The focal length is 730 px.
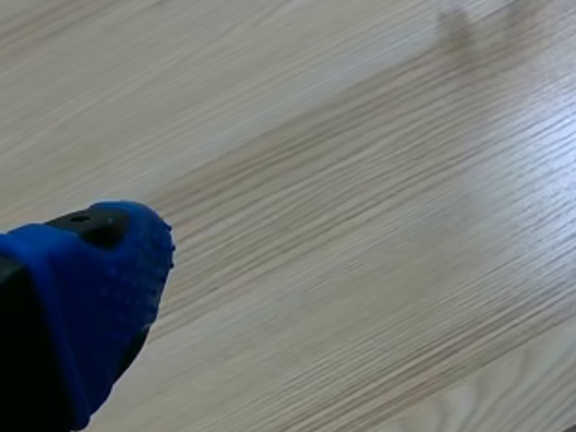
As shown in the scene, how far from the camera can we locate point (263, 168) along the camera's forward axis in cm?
37.1

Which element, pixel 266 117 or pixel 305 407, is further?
pixel 266 117

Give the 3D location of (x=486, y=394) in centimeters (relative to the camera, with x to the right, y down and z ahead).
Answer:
(7.7, 7.0, 27.7)

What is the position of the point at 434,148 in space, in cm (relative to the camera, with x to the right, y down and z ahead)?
(7.0, -3.2, 34.0)

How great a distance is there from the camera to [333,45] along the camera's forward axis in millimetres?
396

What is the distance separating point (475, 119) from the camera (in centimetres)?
34.0

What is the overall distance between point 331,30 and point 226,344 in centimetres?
18.3

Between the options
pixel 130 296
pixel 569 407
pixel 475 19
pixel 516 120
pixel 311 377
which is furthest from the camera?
pixel 475 19

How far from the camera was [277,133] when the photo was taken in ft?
1.242

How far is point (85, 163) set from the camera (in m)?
0.416

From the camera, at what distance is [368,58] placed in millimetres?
383

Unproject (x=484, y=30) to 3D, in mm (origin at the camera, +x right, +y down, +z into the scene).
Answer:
(102, -97, 365)

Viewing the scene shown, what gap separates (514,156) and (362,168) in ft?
0.238

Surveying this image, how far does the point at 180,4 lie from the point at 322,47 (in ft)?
0.357

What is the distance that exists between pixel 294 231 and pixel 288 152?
4.6 centimetres

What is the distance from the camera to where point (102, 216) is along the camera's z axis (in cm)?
10.2

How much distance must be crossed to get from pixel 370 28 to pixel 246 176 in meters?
0.107

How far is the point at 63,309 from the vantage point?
9.2cm

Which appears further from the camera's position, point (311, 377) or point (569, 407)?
point (311, 377)

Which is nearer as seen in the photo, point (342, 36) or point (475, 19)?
point (475, 19)

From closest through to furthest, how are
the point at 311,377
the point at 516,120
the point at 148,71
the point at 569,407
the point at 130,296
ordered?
the point at 130,296 → the point at 569,407 → the point at 311,377 → the point at 516,120 → the point at 148,71

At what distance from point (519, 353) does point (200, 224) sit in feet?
0.551

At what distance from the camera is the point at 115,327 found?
0.331 feet
